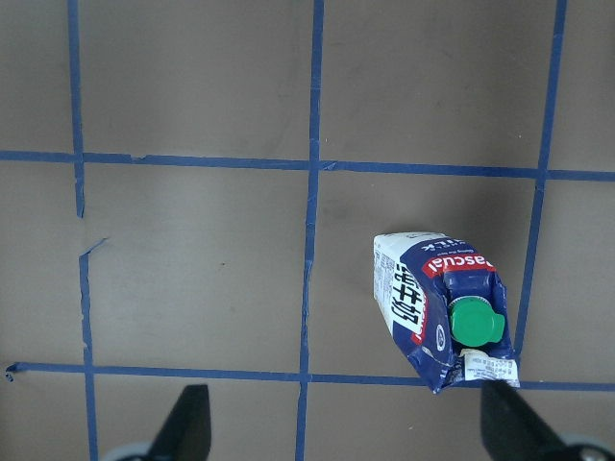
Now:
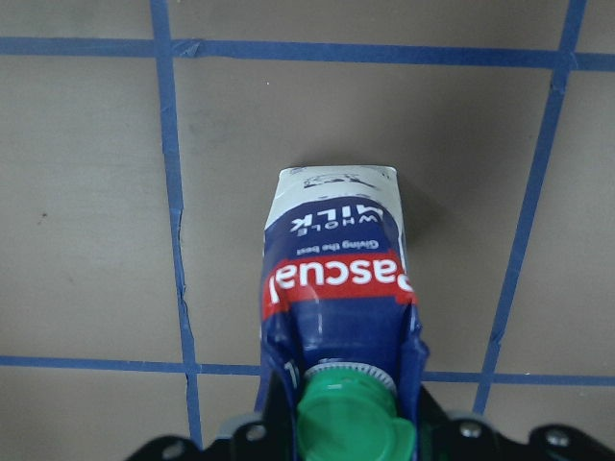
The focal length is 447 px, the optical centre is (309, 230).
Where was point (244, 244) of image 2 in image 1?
[350, 284]
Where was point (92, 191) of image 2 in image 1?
[257, 249]
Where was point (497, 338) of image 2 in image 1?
[517, 353]
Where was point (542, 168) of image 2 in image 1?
[536, 235]
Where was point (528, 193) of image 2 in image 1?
[529, 251]
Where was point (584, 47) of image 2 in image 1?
[552, 166]
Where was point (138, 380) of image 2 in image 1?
[264, 388]
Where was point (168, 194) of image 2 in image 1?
[305, 251]
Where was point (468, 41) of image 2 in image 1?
[487, 163]
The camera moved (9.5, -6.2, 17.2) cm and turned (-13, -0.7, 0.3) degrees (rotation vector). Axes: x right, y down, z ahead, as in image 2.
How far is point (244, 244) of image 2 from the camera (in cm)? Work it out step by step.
Same point in image 1: (350, 284)
Lens distortion: small
With the camera's turn undone = (350, 284) rotated by (13, 0.7, -0.3) degrees = (355, 182)
Disparity in x = 355 − 244 = 111 px
Pixels from centre = 355 − 309 = 46 px
Depth = (focal length × move right − pixels from centre × move ahead) / disparity = (447 × 9.5 − 46 × 17.2) / 111 = (4246.5 − 791.2) / 111 = 3455.3 / 111 = 31.1 cm
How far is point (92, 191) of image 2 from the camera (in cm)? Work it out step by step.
Same point in image 1: (257, 249)
Lens distortion: small
With the camera's turn undone = (257, 249) rotated by (13, 0.7, -0.3) degrees = (262, 147)
Disparity in x = 262 − 92 = 170 px
Pixels from centre = 262 − 309 = -47 px
Depth = (focal length × move right − pixels from centre × move ahead) / disparity = (447 × 9.5 − (-47) × 17.2) / 170 = (4246.5 − (-808.4)) / 170 = 5054.9 / 170 = 29.7 cm
